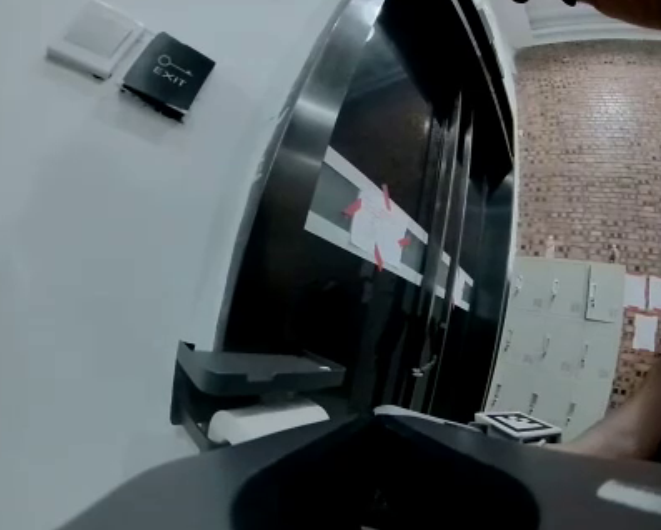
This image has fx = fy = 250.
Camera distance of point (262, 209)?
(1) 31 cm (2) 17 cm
(1) 31 cm
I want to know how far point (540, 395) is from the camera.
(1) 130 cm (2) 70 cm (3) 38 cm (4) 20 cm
(1) 130 cm
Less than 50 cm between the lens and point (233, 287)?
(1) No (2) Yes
(2) Yes
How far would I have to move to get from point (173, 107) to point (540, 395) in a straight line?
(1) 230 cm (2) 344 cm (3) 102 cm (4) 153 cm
(1) 230 cm
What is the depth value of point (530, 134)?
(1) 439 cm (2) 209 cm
(2) 209 cm
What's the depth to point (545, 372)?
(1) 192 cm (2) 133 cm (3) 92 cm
(2) 133 cm
